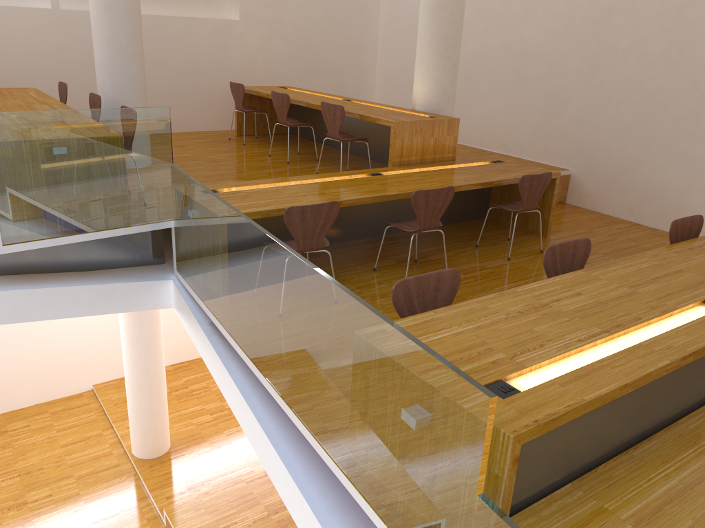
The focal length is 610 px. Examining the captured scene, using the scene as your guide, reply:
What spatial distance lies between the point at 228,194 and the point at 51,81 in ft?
13.2

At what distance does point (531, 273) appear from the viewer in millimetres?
4688

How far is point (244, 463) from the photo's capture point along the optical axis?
6.89 meters

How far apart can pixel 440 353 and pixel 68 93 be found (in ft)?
20.9

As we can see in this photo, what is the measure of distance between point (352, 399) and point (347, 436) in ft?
0.60

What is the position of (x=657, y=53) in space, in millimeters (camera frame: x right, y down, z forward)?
(2873, -1986, 5745)

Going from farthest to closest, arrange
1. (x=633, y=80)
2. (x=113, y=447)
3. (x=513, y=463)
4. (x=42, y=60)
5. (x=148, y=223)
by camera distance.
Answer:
(x=113, y=447)
(x=42, y=60)
(x=633, y=80)
(x=148, y=223)
(x=513, y=463)

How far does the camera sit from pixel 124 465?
6.85 m

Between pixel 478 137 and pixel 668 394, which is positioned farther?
pixel 478 137

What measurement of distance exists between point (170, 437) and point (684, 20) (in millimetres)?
6913

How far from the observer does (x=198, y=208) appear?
3.70 meters

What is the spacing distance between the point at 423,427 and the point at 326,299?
0.67 metres

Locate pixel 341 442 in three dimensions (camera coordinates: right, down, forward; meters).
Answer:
(-0.04, 0.71, 2.42)

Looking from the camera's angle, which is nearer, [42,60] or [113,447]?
[42,60]

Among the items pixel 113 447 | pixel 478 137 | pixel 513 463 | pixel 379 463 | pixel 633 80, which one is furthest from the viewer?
pixel 478 137

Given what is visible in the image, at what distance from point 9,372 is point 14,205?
15.9ft

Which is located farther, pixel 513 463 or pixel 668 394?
pixel 668 394

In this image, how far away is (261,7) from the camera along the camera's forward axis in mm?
7906

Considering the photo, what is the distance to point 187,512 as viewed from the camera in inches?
234

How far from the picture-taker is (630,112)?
6062 mm

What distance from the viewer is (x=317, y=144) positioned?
7485 mm

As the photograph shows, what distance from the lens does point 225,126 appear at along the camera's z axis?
814 cm

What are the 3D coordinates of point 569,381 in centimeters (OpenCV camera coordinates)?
(72, 39, 203)
